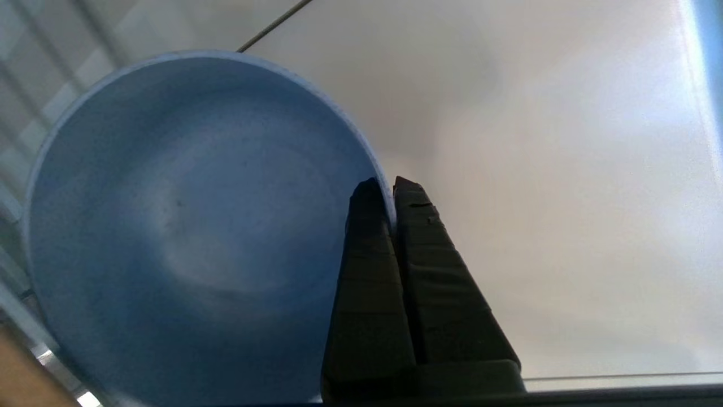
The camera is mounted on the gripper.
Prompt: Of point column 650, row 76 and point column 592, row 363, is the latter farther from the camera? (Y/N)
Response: Y.

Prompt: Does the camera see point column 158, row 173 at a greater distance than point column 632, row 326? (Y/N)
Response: N.

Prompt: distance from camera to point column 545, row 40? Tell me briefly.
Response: 18.6 cm from the camera.

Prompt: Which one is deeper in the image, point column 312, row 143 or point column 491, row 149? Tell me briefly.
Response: Point column 491, row 149, I'd say.

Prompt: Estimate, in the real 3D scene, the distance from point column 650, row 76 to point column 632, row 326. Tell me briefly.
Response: I'd say 15.8 cm.

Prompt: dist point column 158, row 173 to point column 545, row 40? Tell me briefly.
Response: Estimated: 20.1 cm.

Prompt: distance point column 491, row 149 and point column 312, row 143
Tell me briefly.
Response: Straight line: 11.8 cm.

